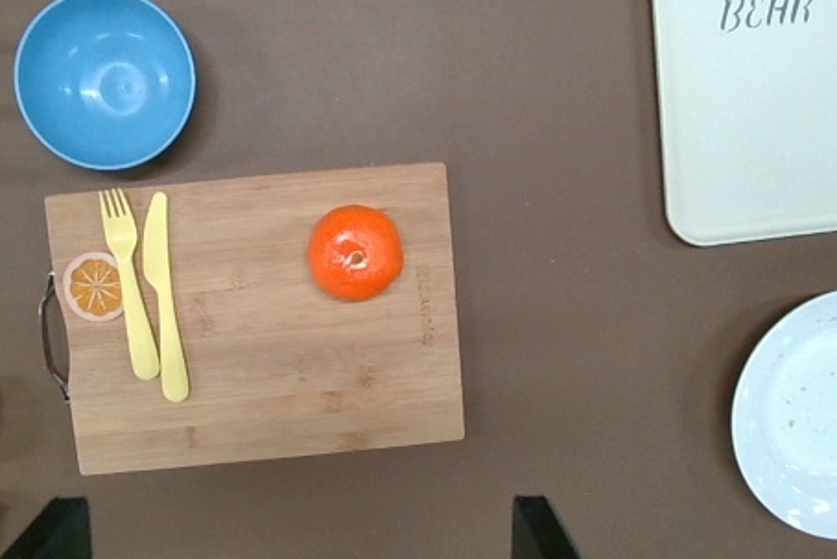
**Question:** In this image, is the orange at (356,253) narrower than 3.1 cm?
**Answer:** No

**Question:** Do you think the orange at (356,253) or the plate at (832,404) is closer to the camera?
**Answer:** orange

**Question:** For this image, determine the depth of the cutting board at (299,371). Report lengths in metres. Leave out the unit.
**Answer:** 0.601

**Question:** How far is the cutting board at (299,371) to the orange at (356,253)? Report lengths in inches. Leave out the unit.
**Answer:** 5.0

